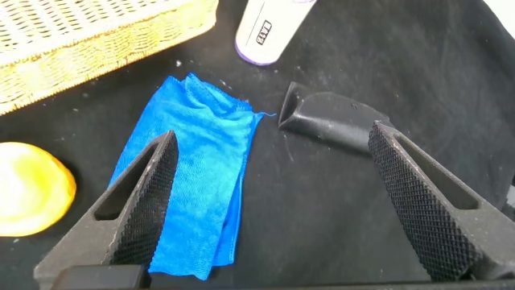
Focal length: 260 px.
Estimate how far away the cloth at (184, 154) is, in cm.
24.9
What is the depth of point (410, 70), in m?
0.44
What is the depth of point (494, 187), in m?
0.42
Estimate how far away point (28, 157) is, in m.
0.19
